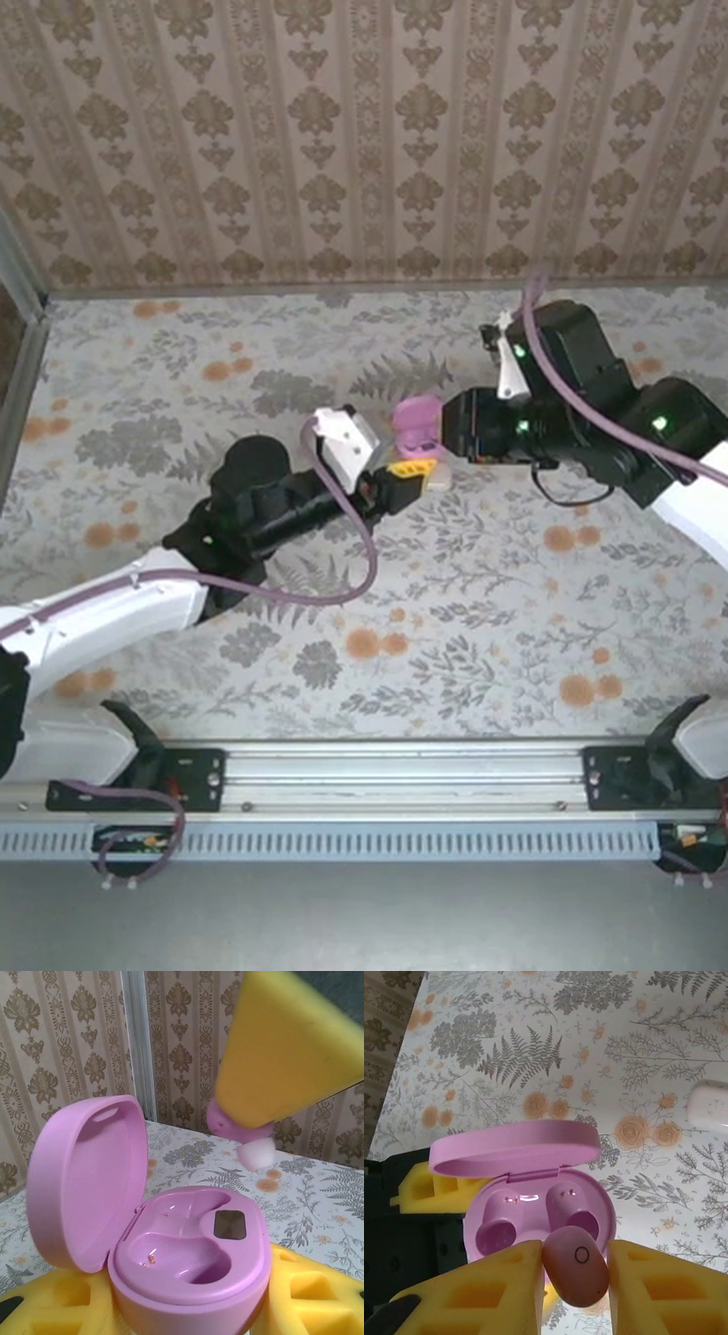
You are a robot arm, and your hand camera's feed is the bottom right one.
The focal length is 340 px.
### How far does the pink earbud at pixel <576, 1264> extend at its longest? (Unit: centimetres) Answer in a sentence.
The estimate for the length of the pink earbud at pixel <576, 1264> is 2.1 centimetres.

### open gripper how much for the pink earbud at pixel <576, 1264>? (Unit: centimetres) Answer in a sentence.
The width of the pink earbud at pixel <576, 1264> is 1.5 centimetres.

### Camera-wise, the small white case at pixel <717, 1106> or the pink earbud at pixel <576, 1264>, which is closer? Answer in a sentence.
Of the small white case at pixel <717, 1106> and the pink earbud at pixel <576, 1264>, the camera is closer to the pink earbud.

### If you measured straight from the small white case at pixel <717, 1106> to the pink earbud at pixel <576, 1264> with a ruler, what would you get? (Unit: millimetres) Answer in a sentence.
The small white case at pixel <717, 1106> and the pink earbud at pixel <576, 1264> are 300 millimetres apart.

